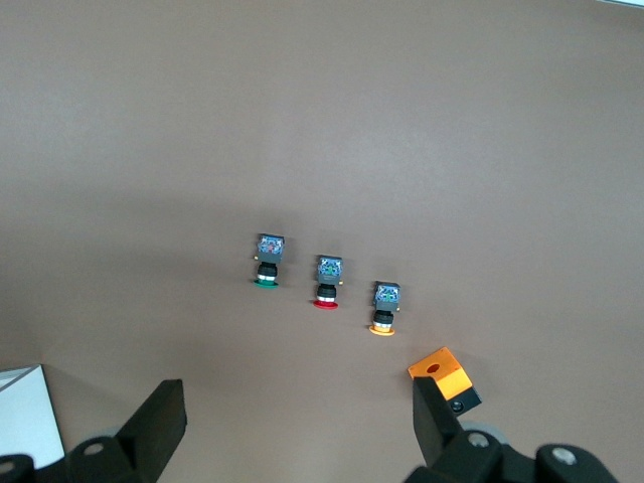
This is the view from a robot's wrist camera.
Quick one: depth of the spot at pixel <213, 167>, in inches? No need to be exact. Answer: It's 23 inches away.
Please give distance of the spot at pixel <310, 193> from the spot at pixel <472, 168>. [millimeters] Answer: I get 243 millimeters.
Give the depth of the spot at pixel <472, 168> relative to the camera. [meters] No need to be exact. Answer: Roughly 0.58 meters.
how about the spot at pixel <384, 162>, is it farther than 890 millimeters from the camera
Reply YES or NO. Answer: NO
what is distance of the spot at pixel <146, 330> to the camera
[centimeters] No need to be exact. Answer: That's 61 centimeters.
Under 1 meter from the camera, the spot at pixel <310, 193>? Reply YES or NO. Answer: YES
